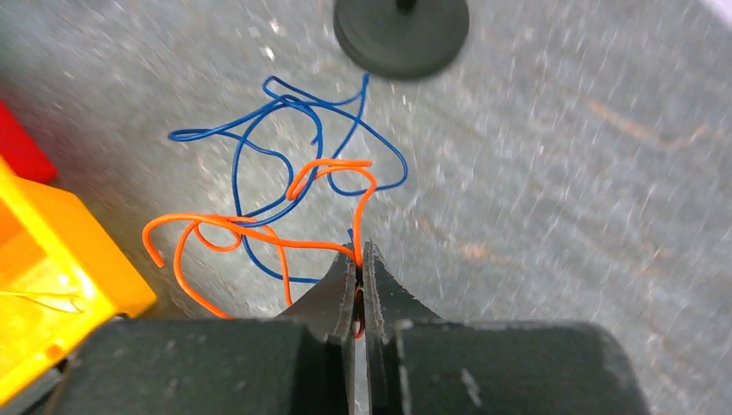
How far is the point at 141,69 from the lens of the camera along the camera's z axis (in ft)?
0.971

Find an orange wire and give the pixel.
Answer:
[259, 238]

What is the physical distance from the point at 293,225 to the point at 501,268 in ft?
0.544

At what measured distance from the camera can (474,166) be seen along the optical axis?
30.4cm

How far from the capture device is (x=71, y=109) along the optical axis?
286 mm

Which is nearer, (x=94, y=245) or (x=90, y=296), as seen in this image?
(x=90, y=296)

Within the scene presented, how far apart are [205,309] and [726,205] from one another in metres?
0.433

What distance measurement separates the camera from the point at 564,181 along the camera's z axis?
30.8 centimetres

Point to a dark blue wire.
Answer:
[259, 156]

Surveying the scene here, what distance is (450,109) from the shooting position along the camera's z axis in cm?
31.1

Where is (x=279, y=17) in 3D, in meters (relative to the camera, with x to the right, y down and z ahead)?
(-0.072, -0.160, 0.313)

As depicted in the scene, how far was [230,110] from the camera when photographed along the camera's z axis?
0.971 ft

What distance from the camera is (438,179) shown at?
0.300 m

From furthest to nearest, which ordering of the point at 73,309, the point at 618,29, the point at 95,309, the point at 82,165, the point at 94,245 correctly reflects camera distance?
1. the point at 618,29
2. the point at 82,165
3. the point at 73,309
4. the point at 94,245
5. the point at 95,309

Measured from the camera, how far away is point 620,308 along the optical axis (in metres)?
0.293

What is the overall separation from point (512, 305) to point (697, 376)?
0.156 m

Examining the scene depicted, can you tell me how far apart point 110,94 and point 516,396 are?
352mm

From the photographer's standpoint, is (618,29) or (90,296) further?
(618,29)

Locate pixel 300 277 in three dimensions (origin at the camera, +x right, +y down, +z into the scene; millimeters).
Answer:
(-47, 52, 280)
